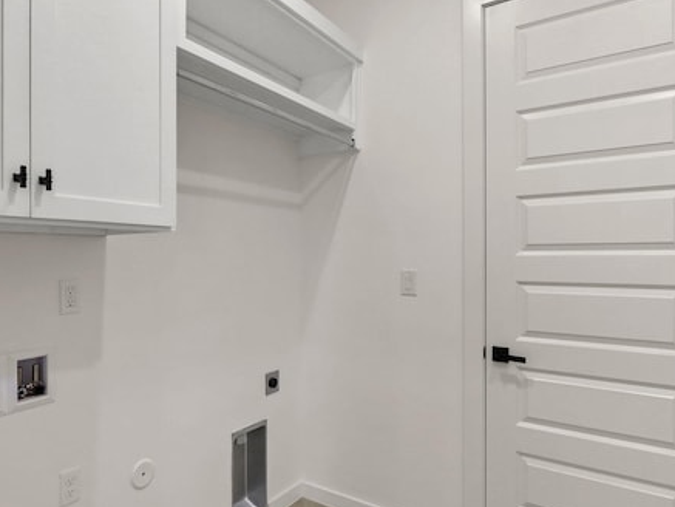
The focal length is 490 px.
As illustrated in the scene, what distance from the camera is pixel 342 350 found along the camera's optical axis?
2.51 meters

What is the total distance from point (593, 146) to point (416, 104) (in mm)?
761

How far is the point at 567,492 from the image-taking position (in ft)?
6.44

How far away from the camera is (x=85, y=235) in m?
1.54

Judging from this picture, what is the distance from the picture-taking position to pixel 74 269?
4.99 feet

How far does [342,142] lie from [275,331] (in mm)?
997

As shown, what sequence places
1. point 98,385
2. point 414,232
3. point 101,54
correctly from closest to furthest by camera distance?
point 101,54
point 98,385
point 414,232

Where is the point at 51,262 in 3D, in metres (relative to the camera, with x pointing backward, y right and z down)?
(-1.46, -0.90, 0.03)

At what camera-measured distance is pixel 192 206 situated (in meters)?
1.99

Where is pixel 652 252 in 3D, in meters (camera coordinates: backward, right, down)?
(-1.84, 1.11, 0.00)

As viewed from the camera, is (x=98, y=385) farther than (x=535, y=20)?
No

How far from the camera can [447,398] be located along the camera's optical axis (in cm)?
222

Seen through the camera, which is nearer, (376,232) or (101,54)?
(101,54)

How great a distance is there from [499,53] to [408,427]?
1695mm

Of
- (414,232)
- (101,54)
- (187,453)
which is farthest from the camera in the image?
(414,232)

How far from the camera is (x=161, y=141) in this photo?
1369 millimetres

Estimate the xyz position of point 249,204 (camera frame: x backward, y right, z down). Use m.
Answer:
(-2.28, -0.42, -0.23)

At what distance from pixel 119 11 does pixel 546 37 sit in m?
1.60

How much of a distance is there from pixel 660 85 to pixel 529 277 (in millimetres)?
800

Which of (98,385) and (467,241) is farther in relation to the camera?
(467,241)

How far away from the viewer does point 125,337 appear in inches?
66.8

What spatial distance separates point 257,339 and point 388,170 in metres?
1.03

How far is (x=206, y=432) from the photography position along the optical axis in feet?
6.64
